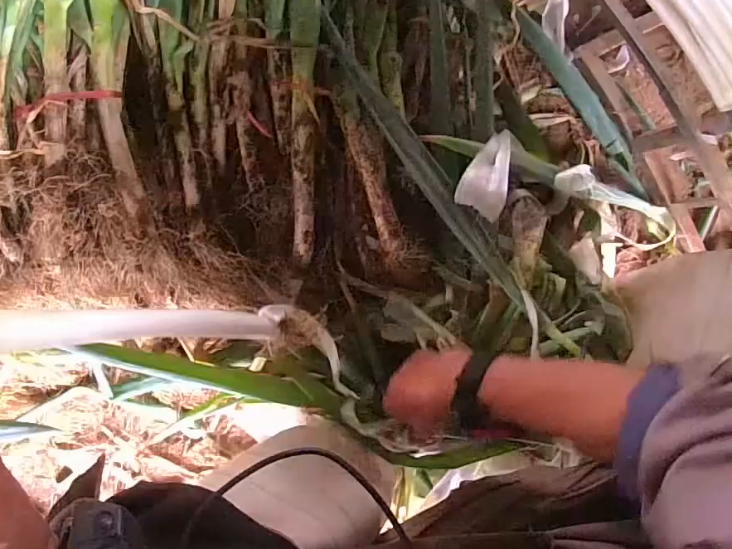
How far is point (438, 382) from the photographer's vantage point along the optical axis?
45.4 cm

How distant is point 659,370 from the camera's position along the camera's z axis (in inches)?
12.15

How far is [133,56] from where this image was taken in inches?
22.62

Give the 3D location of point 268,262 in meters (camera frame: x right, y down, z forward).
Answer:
(-0.117, -0.016, 0.604)

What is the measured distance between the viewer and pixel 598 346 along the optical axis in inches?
20.73

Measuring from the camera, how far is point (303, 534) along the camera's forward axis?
0.37 metres

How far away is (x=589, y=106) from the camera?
2.257ft

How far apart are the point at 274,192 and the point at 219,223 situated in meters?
0.07

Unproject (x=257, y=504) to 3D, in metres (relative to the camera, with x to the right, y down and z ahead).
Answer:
(-0.094, 0.188, 0.387)

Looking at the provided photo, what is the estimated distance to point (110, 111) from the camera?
49.8 cm

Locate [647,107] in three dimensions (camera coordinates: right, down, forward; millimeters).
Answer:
(438, -286, 698)

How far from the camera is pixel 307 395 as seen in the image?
57.0 centimetres

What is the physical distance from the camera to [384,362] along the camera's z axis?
0.61 metres
